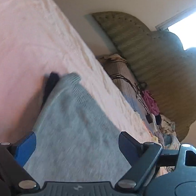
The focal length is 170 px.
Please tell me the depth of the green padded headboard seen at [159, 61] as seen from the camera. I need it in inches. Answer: About 57.5 in.
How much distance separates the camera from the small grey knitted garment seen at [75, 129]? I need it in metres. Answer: About 0.269 m.
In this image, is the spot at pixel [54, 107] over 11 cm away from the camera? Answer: Yes.
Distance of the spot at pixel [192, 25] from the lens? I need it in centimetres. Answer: About 130.1 cm.
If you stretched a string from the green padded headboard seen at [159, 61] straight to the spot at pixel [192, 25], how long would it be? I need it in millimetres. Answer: About 486 mm.
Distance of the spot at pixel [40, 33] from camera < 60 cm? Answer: Yes.
